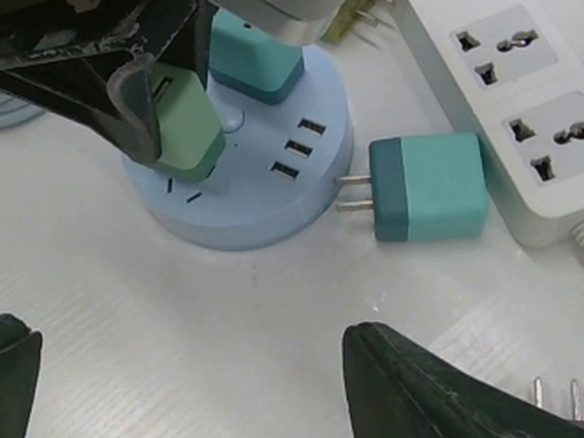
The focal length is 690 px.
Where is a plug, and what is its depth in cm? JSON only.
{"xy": [424, 178], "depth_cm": 28.5}
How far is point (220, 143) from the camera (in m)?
0.288
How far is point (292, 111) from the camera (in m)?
0.310
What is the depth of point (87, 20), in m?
0.179
